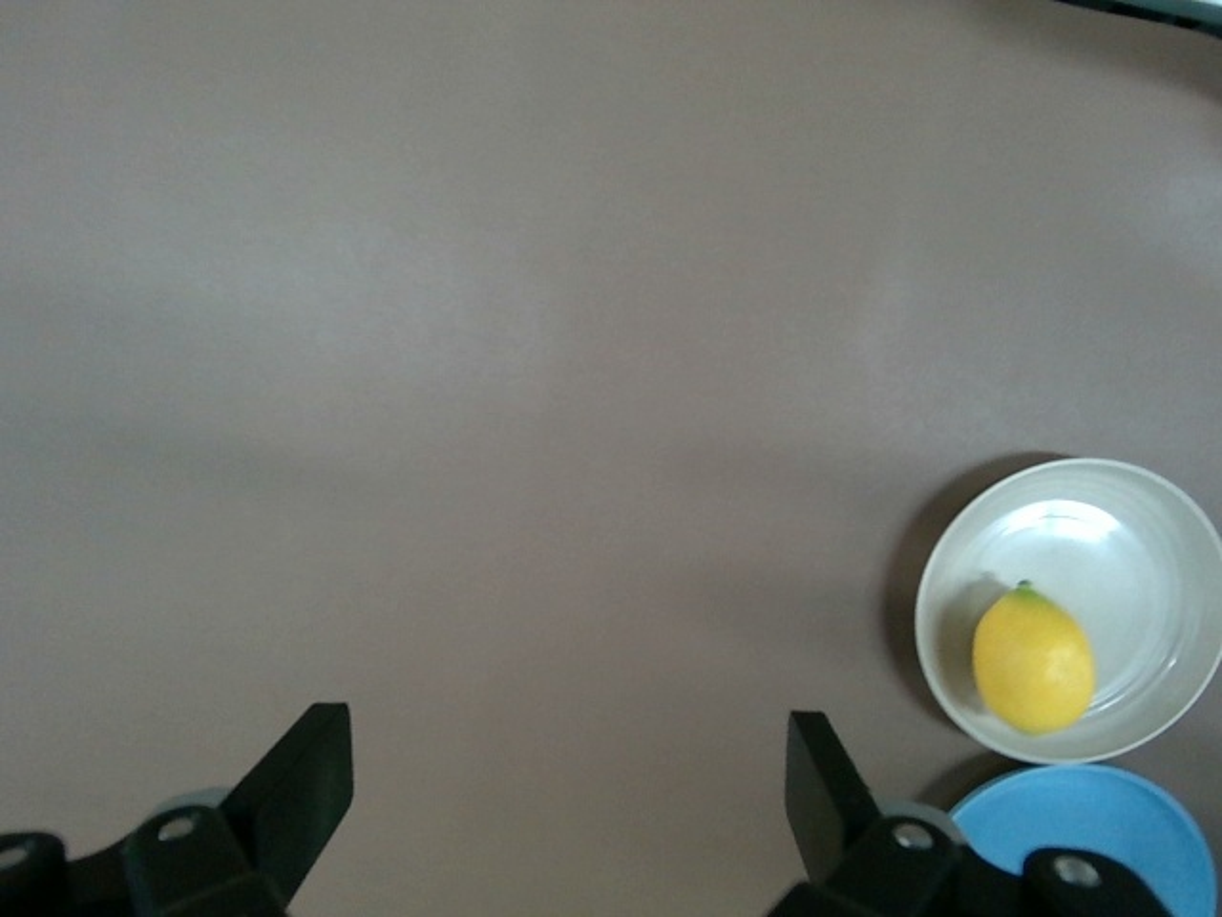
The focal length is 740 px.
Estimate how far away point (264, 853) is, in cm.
11.4
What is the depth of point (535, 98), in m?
0.449
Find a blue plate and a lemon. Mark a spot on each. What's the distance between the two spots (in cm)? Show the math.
Blue plate: at (1089, 807), depth ≈ 49.6 cm
Lemon: at (1033, 663), depth ≈ 42.7 cm
Offset in the image plane ≈ 13.9 cm
Depth offset = 49.6 - 42.7 = 6.9 cm
Total distance = √(offset in the image plane² + depth offset²) = √(13.9² + 6.9²) = 15.5 cm
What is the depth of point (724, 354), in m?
0.467
